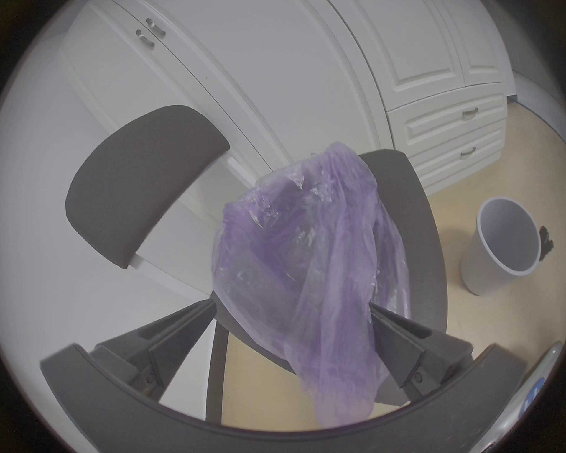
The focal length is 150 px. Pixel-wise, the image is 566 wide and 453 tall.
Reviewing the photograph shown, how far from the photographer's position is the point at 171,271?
0.617 meters

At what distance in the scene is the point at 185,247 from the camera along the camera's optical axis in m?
0.717

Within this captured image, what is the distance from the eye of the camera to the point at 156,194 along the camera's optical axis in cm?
23.8

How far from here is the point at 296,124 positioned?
0.380 metres

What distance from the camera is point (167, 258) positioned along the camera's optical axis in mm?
625

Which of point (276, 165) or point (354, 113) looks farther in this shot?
point (276, 165)

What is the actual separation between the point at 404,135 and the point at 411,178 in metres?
0.344

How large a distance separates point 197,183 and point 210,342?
0.749 m

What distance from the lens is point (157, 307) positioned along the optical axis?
1.619 ft

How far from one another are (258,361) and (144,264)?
25.09 inches

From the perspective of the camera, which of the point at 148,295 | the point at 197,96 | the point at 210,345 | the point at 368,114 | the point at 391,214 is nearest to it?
the point at 391,214

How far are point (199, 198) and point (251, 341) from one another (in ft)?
1.830

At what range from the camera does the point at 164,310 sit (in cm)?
51.4

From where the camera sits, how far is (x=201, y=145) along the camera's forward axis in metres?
0.311

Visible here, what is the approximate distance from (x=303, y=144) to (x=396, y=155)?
0.270m

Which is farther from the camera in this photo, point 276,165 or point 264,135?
point 276,165

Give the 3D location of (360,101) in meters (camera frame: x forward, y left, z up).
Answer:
(0.317, -0.214, 0.347)

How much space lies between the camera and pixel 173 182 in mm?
266

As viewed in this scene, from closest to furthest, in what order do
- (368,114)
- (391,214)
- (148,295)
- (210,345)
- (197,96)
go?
(391,214), (197,96), (368,114), (148,295), (210,345)

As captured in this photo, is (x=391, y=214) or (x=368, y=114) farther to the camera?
(x=368, y=114)

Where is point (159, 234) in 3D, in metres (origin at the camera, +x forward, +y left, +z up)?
(0.624, 0.606, -0.034)

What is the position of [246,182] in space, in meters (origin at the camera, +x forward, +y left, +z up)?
(0.440, 0.108, 0.132)

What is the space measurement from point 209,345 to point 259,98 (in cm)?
101.4
